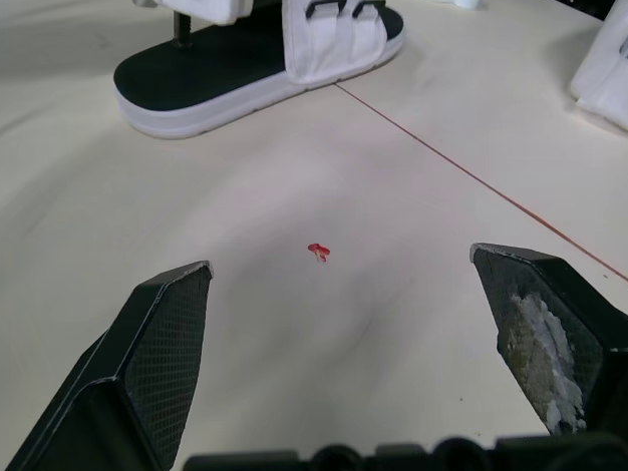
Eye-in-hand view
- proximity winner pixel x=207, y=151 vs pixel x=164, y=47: Pixel x=207, y=151.
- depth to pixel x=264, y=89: 283 mm.
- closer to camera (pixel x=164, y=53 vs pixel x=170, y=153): Pixel x=170, y=153.
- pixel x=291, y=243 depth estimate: 218 mm.
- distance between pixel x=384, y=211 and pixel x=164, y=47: 205 mm.
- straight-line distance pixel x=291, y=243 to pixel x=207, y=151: 85 mm.
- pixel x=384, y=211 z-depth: 240 mm.
